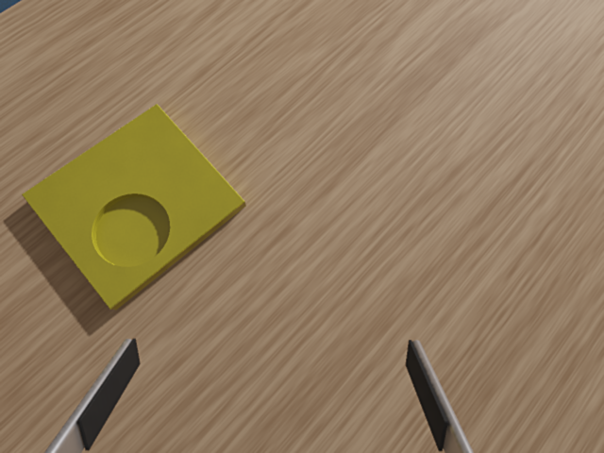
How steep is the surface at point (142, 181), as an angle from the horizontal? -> Around 0°.
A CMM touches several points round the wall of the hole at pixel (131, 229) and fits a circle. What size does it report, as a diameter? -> Around 43 millimeters.
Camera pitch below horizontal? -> Around 74°.
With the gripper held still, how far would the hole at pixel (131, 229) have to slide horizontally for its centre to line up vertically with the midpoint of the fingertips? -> Around 104 millimeters.
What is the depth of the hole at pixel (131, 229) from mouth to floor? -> Around 5 millimeters.
